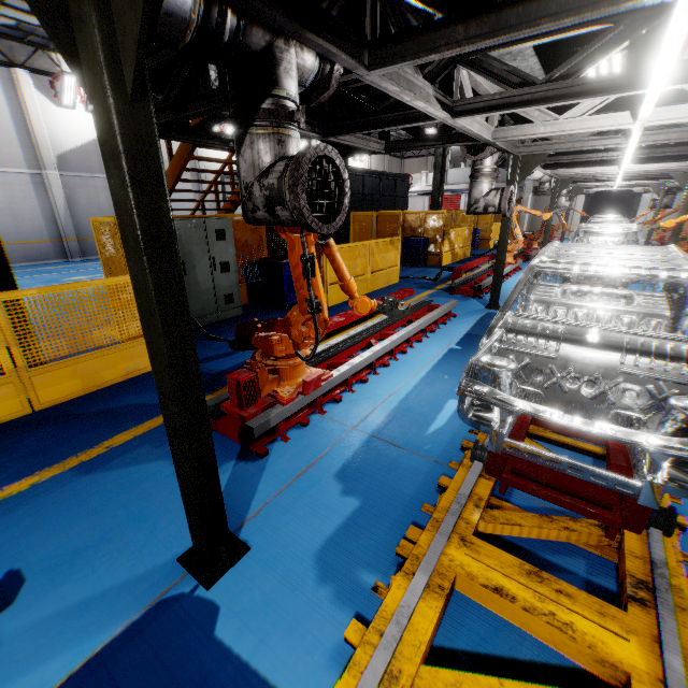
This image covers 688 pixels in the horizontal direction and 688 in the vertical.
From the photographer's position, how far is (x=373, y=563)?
245cm

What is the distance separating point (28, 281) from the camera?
12539 mm

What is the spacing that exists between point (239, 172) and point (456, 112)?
127 inches

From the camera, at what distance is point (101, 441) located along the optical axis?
12.4 feet

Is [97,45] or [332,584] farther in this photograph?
[332,584]

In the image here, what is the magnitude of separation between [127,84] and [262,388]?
9.17 ft

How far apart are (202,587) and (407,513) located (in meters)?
1.59

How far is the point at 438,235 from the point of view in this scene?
1462 centimetres

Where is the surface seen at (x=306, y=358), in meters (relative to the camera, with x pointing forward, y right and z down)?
(3.73, -0.40, 0.16)

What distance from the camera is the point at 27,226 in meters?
15.9

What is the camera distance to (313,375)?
3885 mm

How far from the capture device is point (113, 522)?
278cm

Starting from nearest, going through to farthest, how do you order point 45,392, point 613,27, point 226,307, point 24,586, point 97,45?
point 97,45 → point 24,586 → point 613,27 → point 45,392 → point 226,307

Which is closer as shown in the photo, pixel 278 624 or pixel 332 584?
pixel 278 624

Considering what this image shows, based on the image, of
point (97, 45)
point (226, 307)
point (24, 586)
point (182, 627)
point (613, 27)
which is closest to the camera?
point (97, 45)

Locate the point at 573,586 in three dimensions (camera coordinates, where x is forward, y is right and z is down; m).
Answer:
(2.07, 1.38, 1.46)

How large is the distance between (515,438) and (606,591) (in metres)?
1.19

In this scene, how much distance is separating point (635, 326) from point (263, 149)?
17.1 feet

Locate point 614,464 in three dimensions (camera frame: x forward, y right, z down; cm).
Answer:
(283, 222, 99)

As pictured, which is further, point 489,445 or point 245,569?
point 489,445

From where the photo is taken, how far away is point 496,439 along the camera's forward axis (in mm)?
2652

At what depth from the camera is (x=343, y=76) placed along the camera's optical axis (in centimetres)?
292

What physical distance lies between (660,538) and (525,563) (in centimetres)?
99
